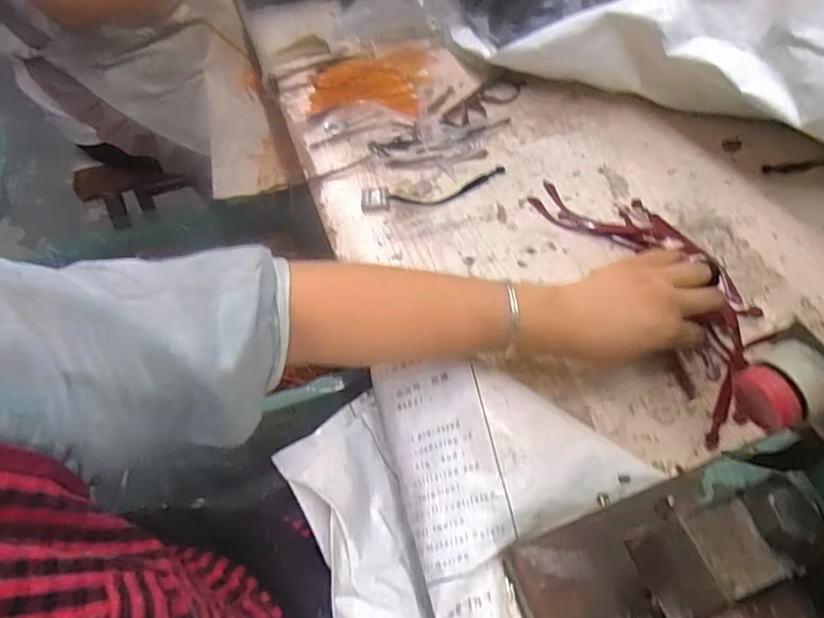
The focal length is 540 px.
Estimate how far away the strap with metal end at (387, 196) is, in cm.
59.1
